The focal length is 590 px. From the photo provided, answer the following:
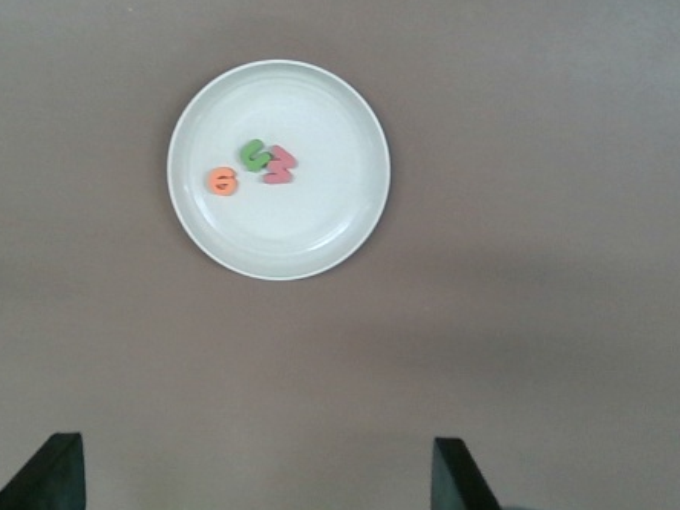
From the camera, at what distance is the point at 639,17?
535 millimetres

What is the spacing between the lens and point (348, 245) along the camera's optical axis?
55.4 cm

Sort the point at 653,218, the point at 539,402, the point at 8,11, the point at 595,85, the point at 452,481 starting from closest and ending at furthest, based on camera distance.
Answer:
the point at 452,481 → the point at 8,11 → the point at 595,85 → the point at 653,218 → the point at 539,402

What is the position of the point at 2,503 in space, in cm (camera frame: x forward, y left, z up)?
(11.3, 6.6, -4.9)

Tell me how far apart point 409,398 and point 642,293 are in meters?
0.257

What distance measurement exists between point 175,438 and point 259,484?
0.105 metres

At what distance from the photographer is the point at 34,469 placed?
12.6 cm

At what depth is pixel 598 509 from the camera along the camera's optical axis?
68.4cm

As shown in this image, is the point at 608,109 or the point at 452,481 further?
the point at 608,109

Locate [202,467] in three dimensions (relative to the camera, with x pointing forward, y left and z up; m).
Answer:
(0.634, 0.148, -0.229)

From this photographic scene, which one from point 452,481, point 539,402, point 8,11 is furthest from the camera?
point 539,402

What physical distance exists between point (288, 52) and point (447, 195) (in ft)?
0.649

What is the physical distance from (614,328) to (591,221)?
0.389 ft

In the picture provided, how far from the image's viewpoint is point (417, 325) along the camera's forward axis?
1.981 ft

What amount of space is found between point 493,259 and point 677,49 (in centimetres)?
24.9

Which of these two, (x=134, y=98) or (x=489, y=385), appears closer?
(x=134, y=98)

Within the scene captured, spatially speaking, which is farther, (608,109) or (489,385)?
(489,385)

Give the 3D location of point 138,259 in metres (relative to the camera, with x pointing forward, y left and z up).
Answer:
(0.563, 0.195, -0.004)

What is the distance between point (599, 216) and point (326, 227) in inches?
10.40

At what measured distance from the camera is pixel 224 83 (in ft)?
1.650

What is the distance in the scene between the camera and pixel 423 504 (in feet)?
2.187

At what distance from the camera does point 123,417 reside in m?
0.610

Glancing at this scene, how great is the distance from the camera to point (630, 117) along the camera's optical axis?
1.839ft
